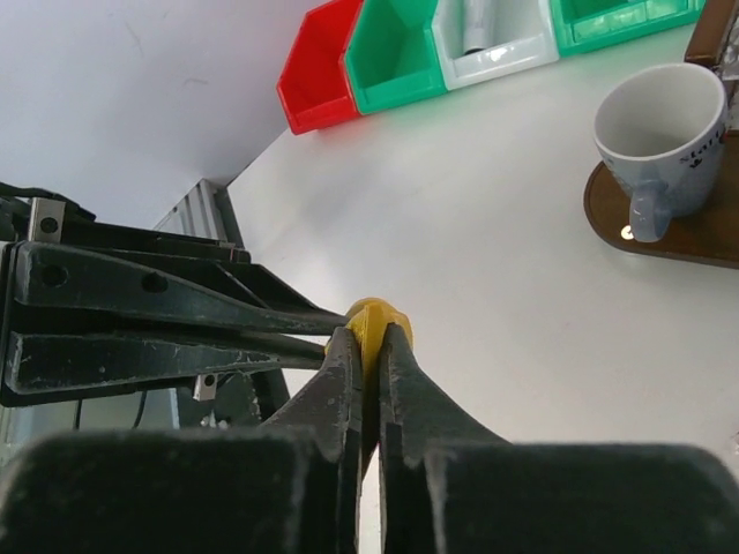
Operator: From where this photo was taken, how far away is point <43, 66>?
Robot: About 663 mm
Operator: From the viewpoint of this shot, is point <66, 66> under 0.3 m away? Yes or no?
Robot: No
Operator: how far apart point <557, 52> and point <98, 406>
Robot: About 742 mm
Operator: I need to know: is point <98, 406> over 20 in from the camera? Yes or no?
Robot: Yes
